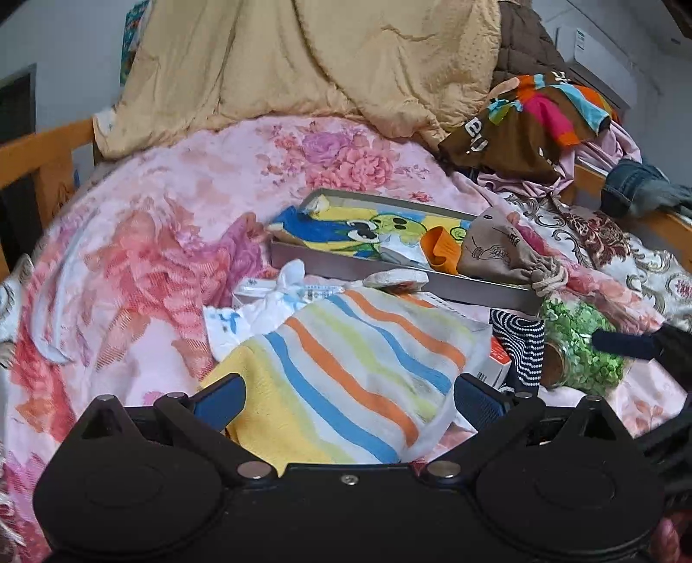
1. Estimate the real-world distance between the point at <104, 239> and the point at <219, 103>.
[A] 64.6 cm
[B] 93.9 cm
[A]
2. Give me the direct distance from the point at <314, 210> to the point at <482, 287>.
[A] 14.7 cm
[B] 31.1 cm
[B]
3. Give me the range from the camera to the point at <314, 210>.
[A] 53.6 cm
[B] 76.9 cm
[C] 37.3 cm
[A]
4. Say the depth of the point at <482, 287>.
[A] 9.0 cm
[B] 17.9 cm
[C] 4.5 cm
[D] 35.8 cm
[D]
